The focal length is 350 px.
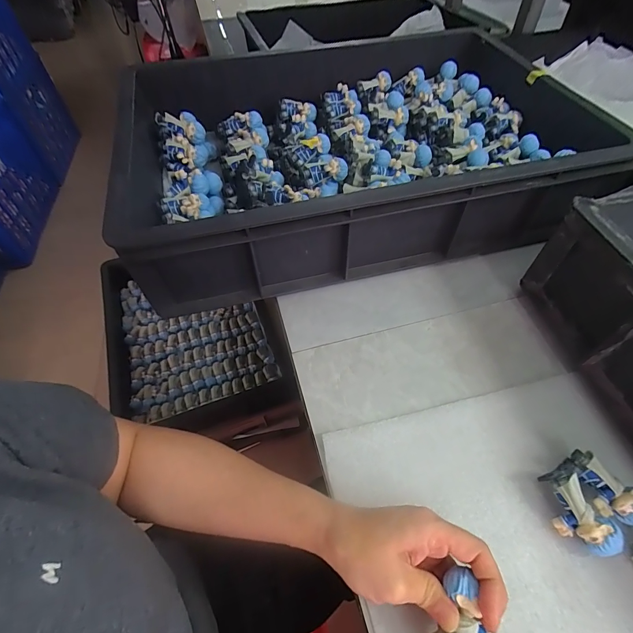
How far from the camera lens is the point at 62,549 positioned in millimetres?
176

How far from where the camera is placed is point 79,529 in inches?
7.42

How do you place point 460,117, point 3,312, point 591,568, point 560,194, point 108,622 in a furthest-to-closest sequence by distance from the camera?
point 3,312
point 460,117
point 560,194
point 591,568
point 108,622

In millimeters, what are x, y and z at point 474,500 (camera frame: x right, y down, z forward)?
(133, 155, 285)

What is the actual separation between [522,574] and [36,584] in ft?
1.015

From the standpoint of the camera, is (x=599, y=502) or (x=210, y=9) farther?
(x=210, y=9)

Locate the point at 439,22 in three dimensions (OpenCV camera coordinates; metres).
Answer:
(0.228, -0.544, 0.664)

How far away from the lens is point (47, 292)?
1.592 meters

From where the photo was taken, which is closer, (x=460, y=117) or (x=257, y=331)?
(x=460, y=117)

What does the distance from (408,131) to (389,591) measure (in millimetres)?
588

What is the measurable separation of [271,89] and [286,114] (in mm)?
86

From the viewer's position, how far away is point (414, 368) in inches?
14.45

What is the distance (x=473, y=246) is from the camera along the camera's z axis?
45.2 cm

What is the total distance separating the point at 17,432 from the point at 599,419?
454 mm

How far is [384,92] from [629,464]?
610mm

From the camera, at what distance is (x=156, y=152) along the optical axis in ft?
1.647

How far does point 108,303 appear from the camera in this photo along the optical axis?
3.425 feet

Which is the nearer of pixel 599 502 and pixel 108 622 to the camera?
pixel 108 622

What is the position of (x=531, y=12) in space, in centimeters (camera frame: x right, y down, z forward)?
(40.7, -57.2, 67.5)

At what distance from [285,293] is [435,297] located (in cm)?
18.2

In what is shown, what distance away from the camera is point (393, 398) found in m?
0.343

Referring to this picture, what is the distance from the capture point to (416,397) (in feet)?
1.135

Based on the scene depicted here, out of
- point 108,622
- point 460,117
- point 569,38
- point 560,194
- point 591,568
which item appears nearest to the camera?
point 108,622
